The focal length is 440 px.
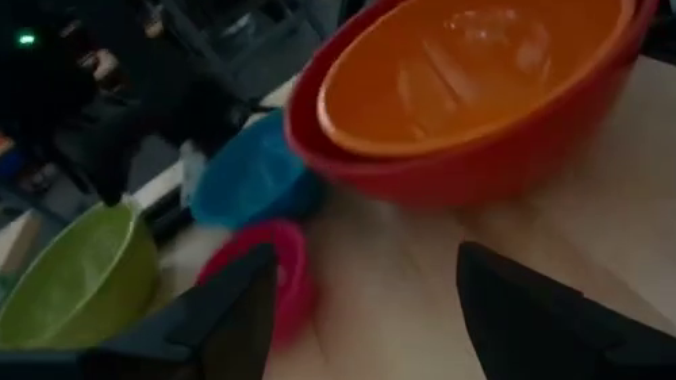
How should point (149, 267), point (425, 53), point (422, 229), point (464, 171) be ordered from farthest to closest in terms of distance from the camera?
point (149, 267), point (425, 53), point (422, 229), point (464, 171)

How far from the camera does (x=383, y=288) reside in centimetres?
32.4

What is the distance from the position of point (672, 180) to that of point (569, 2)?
136mm

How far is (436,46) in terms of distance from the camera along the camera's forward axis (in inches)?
14.82

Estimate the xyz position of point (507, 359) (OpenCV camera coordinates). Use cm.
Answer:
(3.2, 3.2, 8.2)

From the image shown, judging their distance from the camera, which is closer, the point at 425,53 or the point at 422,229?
the point at 422,229

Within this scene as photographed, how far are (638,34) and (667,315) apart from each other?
143 mm

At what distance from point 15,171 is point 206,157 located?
308.5 cm

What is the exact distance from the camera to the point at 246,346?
8.0 centimetres

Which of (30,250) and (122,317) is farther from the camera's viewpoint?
(30,250)

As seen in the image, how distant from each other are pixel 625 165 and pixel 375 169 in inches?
6.81

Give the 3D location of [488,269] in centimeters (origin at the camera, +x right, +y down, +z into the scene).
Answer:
(3.1, 1.6, 8.9)

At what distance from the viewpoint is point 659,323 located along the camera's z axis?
0.719 feet

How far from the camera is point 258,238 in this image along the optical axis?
0.367 metres

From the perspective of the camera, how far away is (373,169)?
24.9cm

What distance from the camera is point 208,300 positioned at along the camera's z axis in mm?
74

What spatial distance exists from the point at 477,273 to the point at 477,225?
235mm

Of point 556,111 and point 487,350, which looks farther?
point 556,111

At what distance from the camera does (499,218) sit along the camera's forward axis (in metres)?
0.310

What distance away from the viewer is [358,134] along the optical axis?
0.344m

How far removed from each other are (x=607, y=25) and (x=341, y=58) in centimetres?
20.0

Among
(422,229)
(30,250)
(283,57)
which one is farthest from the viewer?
(283,57)

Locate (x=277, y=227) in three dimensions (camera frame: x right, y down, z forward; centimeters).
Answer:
(-4.8, 3.0, 35.3)
